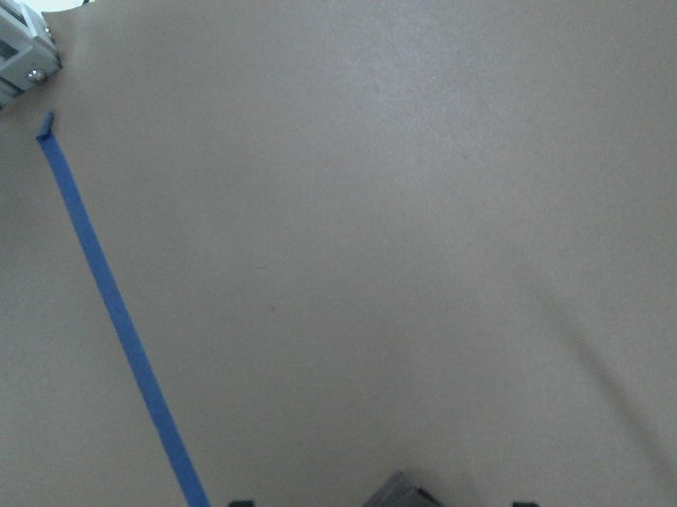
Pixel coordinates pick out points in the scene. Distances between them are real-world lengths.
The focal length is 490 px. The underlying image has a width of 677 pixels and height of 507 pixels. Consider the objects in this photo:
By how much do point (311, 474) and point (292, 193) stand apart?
13.3 centimetres

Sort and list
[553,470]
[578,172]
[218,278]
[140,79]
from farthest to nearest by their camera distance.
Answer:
[140,79] > [218,278] > [578,172] > [553,470]

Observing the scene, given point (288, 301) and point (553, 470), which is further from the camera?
point (288, 301)

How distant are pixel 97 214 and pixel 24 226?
47 mm

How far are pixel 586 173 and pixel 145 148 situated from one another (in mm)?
226

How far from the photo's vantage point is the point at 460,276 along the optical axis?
0.736 feet

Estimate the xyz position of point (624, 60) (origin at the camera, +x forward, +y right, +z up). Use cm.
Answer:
(22.8, 13.3, 9.0)

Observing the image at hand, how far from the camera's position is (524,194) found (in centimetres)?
22.6

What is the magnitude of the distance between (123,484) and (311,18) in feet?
0.848

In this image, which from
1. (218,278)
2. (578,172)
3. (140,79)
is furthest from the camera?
(140,79)

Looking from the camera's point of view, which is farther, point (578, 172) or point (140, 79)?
point (140, 79)

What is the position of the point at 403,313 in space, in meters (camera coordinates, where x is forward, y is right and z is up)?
(0.226, 0.029, -0.028)

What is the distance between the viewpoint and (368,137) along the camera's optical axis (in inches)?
9.66

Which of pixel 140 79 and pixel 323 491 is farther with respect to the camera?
pixel 140 79

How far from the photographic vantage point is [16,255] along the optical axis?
10.79 inches

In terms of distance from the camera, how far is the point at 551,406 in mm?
207

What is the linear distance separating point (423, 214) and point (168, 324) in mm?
139

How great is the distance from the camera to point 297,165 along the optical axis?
9.86 inches

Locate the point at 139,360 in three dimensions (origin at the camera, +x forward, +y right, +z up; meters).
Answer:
(0.249, -0.102, -0.055)

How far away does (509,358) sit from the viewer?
0.214m

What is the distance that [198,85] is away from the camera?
10.68 inches

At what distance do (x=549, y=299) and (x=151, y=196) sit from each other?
20.6cm

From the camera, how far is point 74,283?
0.865 ft
